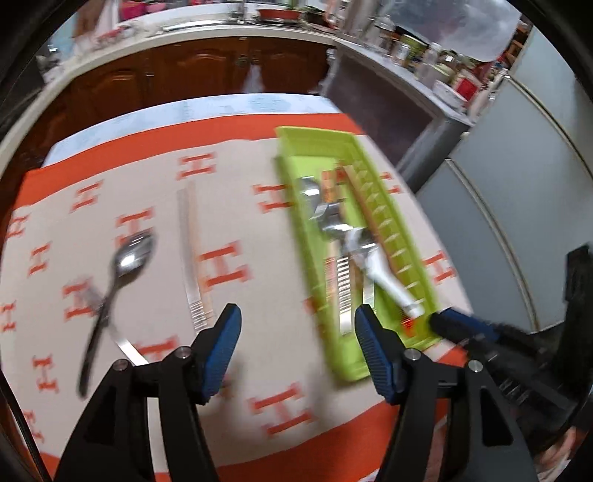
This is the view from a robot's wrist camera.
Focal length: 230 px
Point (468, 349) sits 11.8 centimeters from the camera.
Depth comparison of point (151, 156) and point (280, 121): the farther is point (280, 121).
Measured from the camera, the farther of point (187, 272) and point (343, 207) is point (343, 207).
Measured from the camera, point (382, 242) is 26.5 centimeters away.
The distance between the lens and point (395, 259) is 25.3 centimeters.
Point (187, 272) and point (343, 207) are 20.4 centimeters apart.
